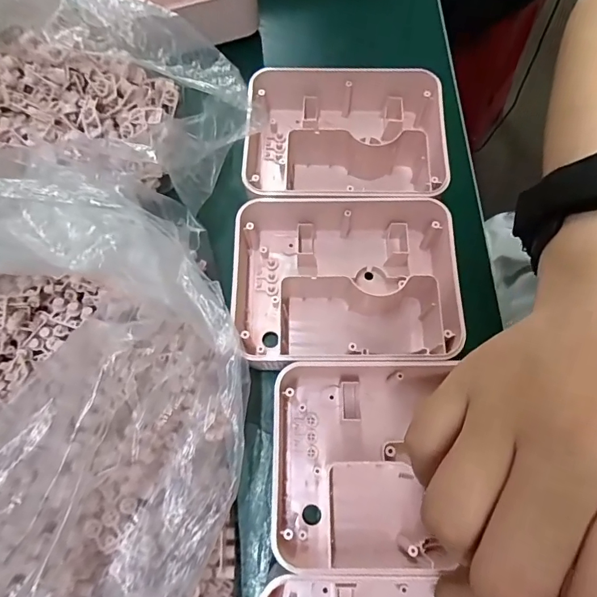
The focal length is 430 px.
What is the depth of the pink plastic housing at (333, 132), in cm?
29.2
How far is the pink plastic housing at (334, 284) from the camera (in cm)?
25.9
